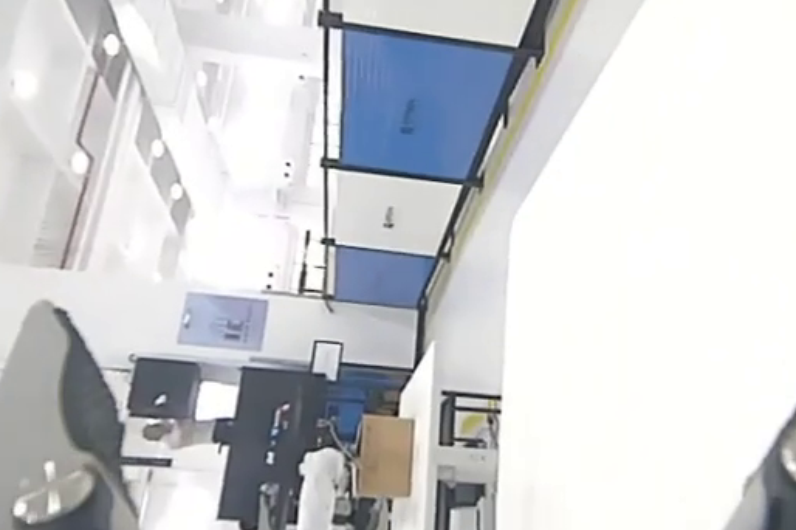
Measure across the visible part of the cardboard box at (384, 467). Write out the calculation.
Actual size ≈ 22.6 cm
Endpoints: (382, 496), (388, 417)
Size in the image = √((388 − 382)² + (496 − 417)²) = 79 px
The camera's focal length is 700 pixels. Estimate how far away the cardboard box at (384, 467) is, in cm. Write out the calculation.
Distance from the camera = focal length × actual size / size in the image = 700 × 22.6 / 79 = 200.3 cm
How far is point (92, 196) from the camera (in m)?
4.694
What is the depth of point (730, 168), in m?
0.407
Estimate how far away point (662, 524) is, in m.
0.443
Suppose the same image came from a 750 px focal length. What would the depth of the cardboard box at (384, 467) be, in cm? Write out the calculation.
Distance from the camera = focal length × actual size / size in the image = 750 × 22.6 / 79 = 214.6 cm
